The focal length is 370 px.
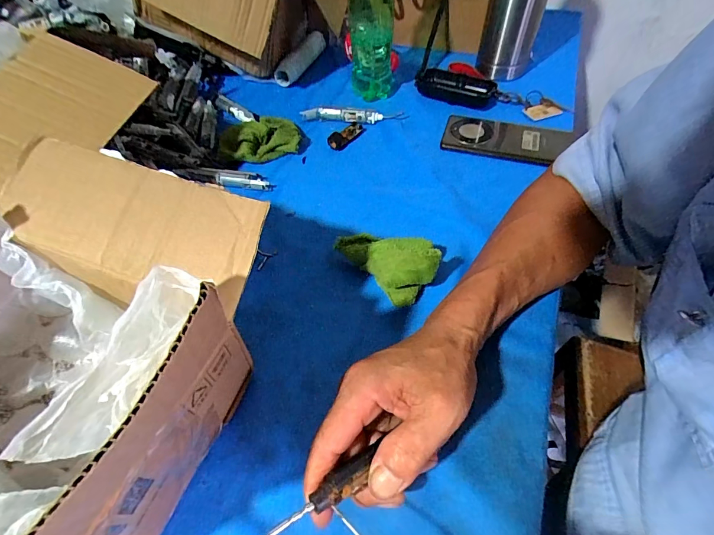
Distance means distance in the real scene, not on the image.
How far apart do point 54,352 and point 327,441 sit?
0.242 meters

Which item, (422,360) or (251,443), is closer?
(422,360)

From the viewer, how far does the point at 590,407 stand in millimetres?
489

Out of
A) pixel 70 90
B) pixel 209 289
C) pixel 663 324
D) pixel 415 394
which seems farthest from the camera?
pixel 70 90

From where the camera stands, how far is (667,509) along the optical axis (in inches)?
10.69

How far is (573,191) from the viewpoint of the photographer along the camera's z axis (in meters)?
0.318

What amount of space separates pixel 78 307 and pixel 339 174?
308 mm

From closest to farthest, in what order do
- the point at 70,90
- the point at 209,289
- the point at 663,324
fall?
the point at 209,289, the point at 663,324, the point at 70,90

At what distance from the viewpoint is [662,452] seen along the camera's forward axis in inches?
11.28

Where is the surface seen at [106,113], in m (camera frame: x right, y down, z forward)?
(-0.233, -0.143, 0.341)

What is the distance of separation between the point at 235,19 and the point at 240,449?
495 millimetres

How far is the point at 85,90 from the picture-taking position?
34.5 cm

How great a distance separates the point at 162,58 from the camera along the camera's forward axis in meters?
0.576

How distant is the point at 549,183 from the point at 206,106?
483 mm

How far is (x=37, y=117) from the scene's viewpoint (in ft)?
1.087

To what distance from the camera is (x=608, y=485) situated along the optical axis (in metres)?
0.338

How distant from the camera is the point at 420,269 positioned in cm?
32.4

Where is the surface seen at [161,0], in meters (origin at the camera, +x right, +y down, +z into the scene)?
(-0.249, -0.341, 0.468)

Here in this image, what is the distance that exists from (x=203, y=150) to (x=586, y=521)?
1.904 feet

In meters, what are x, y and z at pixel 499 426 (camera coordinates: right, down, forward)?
(0.109, 0.121, 0.280)

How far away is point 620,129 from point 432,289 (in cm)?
19.0

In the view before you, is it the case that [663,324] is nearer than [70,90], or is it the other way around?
[663,324]
